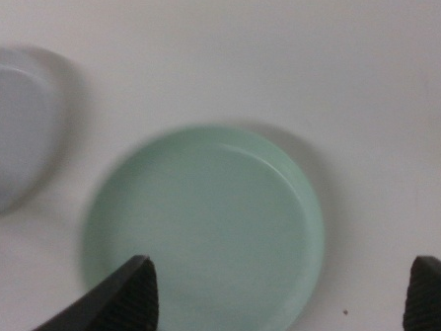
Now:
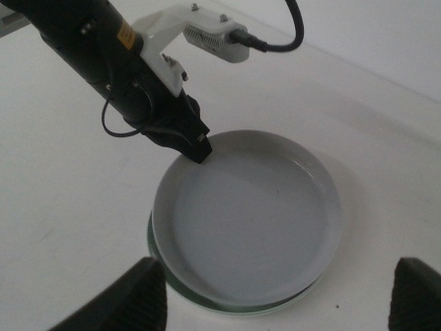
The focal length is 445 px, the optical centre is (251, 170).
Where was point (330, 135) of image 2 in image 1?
[286, 62]
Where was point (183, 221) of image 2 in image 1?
[121, 241]
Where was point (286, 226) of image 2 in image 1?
[254, 213]
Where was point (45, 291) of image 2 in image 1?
out of view
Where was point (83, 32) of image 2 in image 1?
moved
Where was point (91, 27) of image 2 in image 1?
moved
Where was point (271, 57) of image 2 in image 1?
out of view
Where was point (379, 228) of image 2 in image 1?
[373, 183]
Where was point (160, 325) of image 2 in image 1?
on the gripper
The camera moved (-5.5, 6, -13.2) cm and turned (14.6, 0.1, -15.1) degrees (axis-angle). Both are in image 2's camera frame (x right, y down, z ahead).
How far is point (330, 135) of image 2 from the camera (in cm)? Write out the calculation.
Same point in image 1: (286, 62)
Lens distortion: small
Without the rotation = (286, 62) rotated by (-14.6, -0.1, 15.1) degrees = (296, 188)
Shift in y = 188 - 135 = 53 px
Pixels from centre = 188 - 170 = 18 px
Depth = (focal length · move down - pixels from centre · move ahead) / shift = (445 · 6 - 18 · (-13.2)) / 53 = (2670 - (-237.6)) / 53 = 2907.6 / 53 = 54.9 cm
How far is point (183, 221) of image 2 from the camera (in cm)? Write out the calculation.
Same point in image 1: (121, 241)
Lens distortion: small
Without the rotation = (121, 241) rotated by (-14.6, -0.1, 15.1) degrees = (81, 323)
Shift in x = 81 - 183 = -102 px
Pixels from centre = 81 - 251 = -170 px
Depth = (focal length · move right - pixels from centre · move ahead) / shift = (445 · (-5.5) - (-170) · (-13.2)) / (-102) = (-2447.5 - 2244) / (-102) = -4691.5 / (-102) = 46.0 cm
